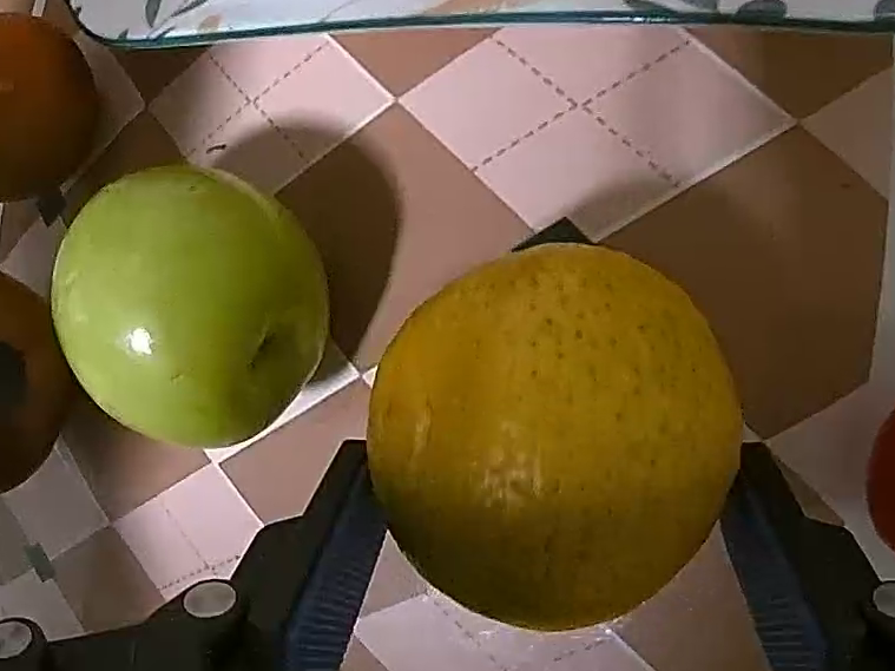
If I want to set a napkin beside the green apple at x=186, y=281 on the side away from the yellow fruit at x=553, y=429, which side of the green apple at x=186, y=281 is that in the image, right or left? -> left
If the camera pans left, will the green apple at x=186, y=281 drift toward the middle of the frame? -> yes
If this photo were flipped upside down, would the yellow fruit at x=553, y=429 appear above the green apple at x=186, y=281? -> yes
